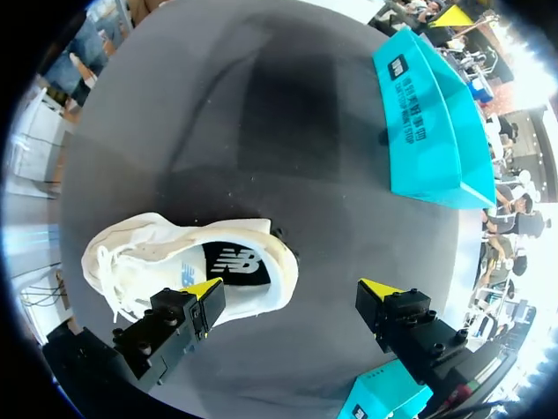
Let me know the depth of the shoe at pixel [163, 249]. Report lengths in inches. Tell me briefly. -> Its depth is about 5.4 inches.
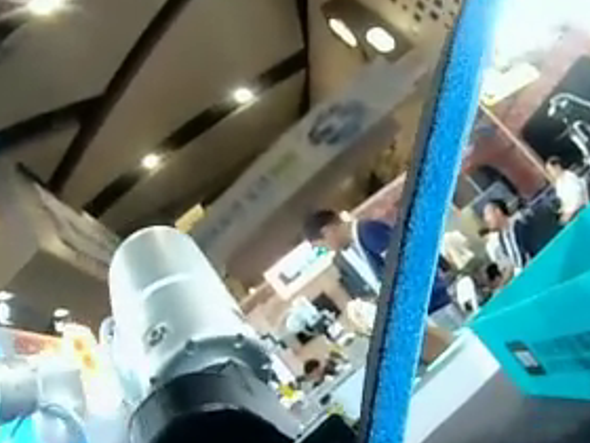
Let me know the depth of point [11, 133]. Report lengths in inches. Tell me briefly. -> Its depth is about 191.7 inches.
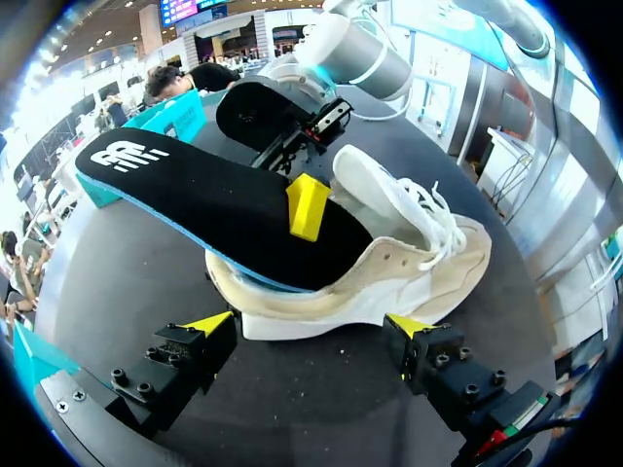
Let me know the depth of point [161, 283]. Report lengths in inches. Tell me briefly. -> Its depth is about 8.5 inches.
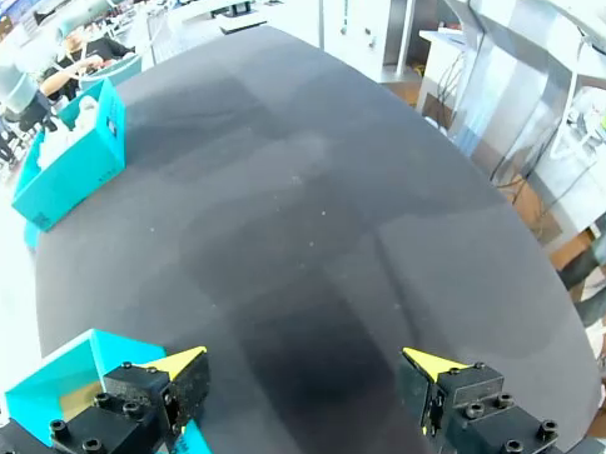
Let me know the depth of point [446, 209]. Report lengths in inches. Tell me briefly. -> Its depth is about 15.7 inches.
